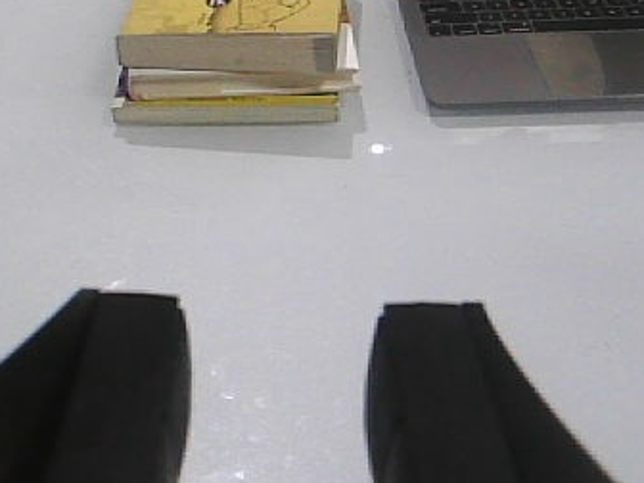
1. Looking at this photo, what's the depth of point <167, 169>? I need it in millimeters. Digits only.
595
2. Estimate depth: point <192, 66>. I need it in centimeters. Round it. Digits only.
61
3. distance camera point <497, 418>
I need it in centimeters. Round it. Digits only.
9
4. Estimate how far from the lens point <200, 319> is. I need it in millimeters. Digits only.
500
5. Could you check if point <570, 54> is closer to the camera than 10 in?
Nope.
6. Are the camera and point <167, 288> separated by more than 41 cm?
Yep.
